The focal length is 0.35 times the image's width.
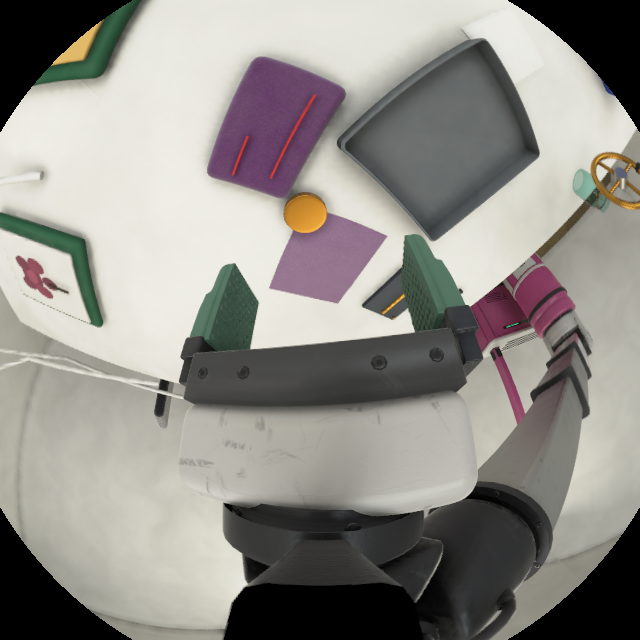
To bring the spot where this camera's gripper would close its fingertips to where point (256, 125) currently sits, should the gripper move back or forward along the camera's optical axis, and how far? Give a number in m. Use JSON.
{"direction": "forward", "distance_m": 0.035}

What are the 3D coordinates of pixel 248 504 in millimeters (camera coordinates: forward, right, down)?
(45, -20, 52)

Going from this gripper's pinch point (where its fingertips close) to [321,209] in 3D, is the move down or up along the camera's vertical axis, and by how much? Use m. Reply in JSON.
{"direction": "up", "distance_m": 0.116}

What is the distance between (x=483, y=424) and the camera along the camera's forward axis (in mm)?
1417

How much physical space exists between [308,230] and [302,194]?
0.177 ft

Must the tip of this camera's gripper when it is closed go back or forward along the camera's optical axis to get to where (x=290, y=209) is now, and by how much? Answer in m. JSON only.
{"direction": "forward", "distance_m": 0.135}

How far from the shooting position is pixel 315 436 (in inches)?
2.09

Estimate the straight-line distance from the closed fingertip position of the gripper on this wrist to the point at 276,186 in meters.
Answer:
0.17

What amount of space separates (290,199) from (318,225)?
0.05 m

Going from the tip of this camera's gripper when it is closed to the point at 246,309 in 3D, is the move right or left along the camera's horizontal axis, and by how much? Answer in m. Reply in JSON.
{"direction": "left", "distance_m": 0.046}

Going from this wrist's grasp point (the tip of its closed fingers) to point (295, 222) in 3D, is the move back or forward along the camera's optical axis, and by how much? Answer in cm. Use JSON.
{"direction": "forward", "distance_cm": 15.1}

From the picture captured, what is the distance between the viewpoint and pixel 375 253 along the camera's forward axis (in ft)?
1.14

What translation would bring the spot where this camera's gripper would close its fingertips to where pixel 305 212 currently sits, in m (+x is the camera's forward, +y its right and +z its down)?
(0.141, -0.020, -0.112)

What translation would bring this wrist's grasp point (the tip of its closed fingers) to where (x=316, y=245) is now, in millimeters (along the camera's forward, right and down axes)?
(196, -6, -84)

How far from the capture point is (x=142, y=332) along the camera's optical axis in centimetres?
44.6

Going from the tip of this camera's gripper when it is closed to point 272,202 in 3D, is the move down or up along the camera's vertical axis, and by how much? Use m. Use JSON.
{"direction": "up", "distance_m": 0.127}

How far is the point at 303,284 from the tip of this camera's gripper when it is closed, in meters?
0.27

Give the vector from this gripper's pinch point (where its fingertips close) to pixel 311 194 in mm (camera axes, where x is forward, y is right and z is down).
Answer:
(127, -12, -132)

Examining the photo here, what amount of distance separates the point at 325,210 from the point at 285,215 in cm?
5.3

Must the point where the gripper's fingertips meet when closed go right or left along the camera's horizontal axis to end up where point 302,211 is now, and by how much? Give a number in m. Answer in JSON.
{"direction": "left", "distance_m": 0.024}
